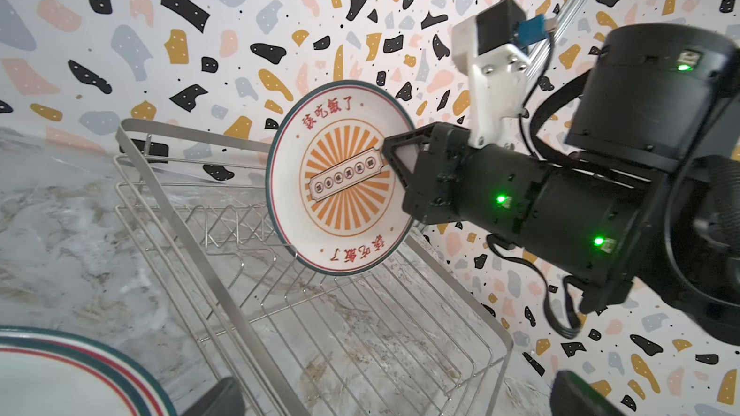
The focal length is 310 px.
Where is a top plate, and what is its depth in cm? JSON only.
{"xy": [334, 187], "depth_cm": 32.2}
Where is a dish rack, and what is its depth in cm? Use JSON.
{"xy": [365, 361], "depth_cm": 39.5}
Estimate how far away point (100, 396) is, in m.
0.197
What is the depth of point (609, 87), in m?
0.159
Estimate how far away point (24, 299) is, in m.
0.240
